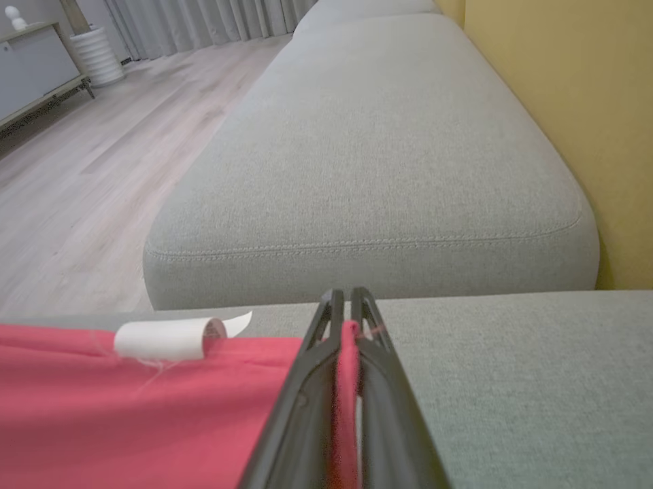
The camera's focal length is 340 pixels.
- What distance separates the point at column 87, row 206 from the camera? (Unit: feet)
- Around 4.1 feet
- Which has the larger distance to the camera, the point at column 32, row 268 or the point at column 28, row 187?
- The point at column 28, row 187
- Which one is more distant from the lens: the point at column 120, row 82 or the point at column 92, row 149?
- The point at column 120, row 82
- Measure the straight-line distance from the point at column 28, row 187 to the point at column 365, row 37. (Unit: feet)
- Around 5.1 feet
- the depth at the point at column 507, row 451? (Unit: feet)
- Around 0.5 feet
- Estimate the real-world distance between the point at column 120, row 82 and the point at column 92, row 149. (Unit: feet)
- Around 4.6 feet
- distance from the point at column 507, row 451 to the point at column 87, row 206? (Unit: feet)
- Around 4.9 feet
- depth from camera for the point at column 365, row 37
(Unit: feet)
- Around 2.9 feet
